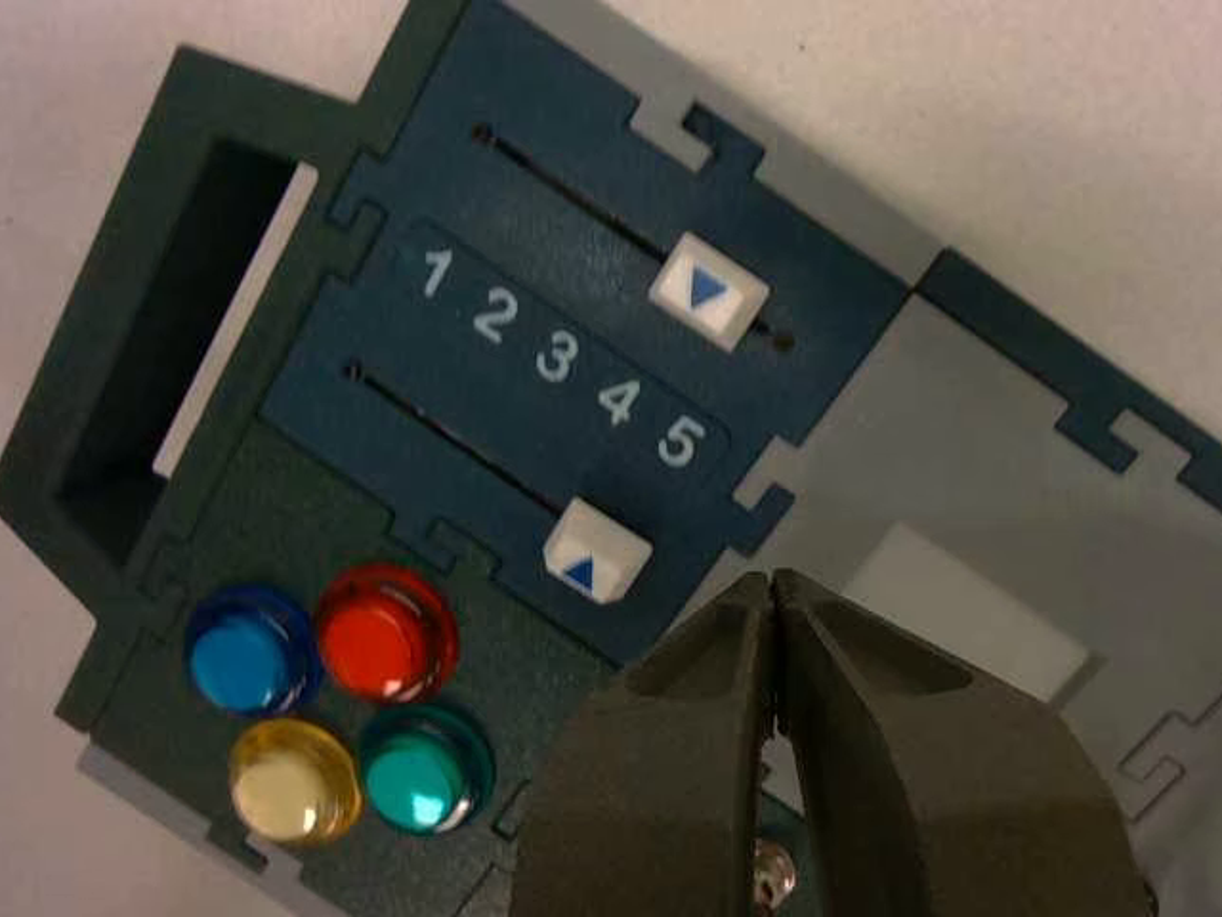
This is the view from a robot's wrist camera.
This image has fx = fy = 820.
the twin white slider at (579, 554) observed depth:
15cm
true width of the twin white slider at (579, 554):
2cm
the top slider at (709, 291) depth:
14cm
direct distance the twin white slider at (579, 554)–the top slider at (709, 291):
5cm
